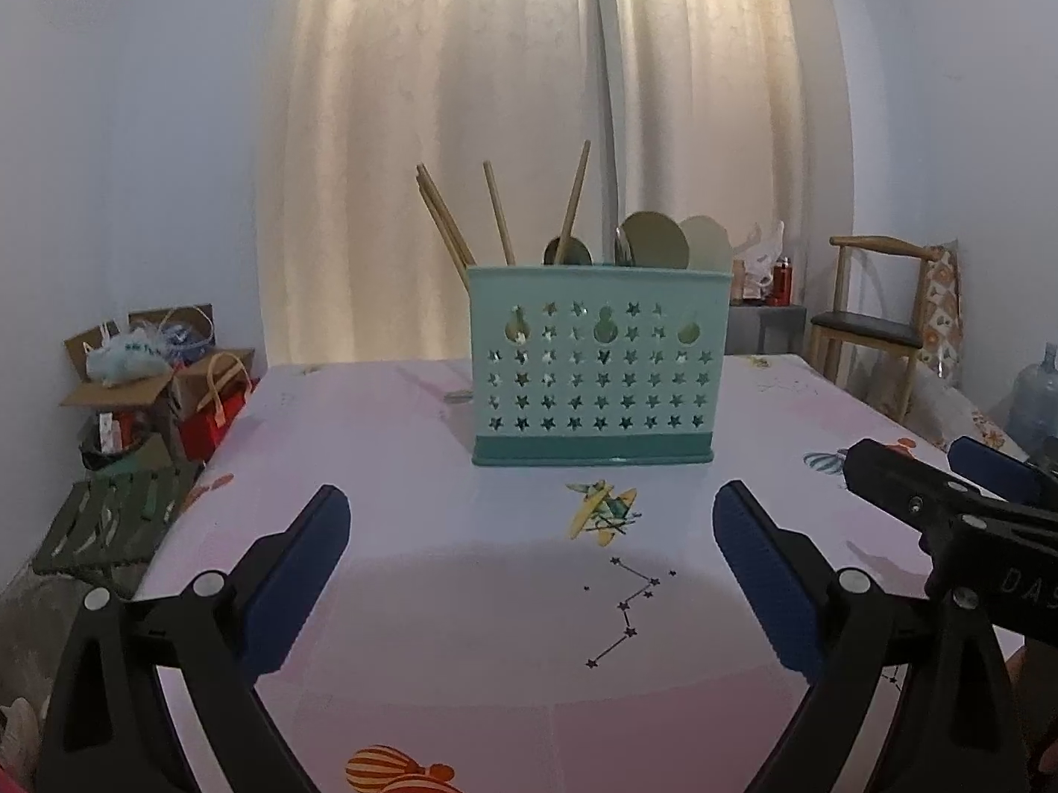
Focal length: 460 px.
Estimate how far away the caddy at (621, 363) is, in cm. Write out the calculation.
Actual size ≈ 18.9 cm
Opposite edges: (472, 365), (722, 362)
Apparent size = √((722 − 472)² + (365 − 362)²) = 250 px
Distance = focal length × actual size ÷ apparent size = 460 × 18.9 ÷ 250 = 34.8 cm
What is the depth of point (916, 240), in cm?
151.3
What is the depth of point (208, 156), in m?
1.08
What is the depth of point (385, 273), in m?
1.50
